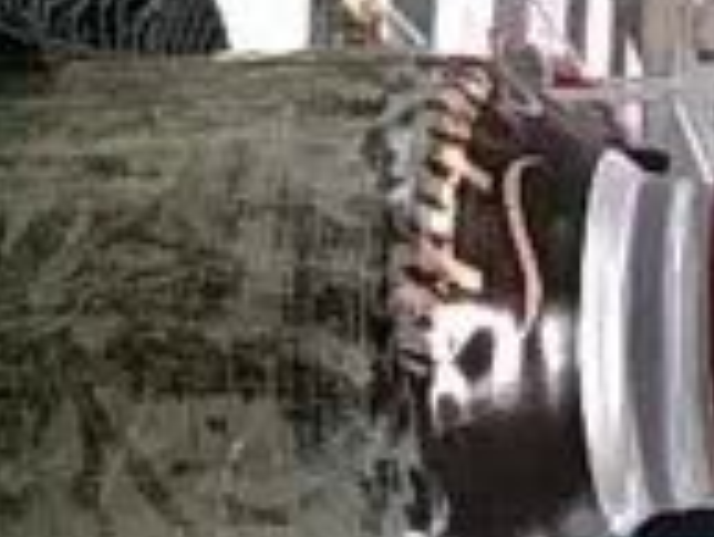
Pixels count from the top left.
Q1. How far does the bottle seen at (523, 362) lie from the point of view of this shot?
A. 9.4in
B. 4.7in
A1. B

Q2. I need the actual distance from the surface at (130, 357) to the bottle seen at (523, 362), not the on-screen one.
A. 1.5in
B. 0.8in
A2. A

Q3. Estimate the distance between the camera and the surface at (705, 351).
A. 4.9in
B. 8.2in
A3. A

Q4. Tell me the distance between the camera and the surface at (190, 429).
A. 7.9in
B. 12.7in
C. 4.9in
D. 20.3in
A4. C

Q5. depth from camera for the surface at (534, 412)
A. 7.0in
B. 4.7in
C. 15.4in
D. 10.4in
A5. B

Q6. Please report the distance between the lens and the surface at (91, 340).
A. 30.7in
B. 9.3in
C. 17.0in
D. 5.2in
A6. D

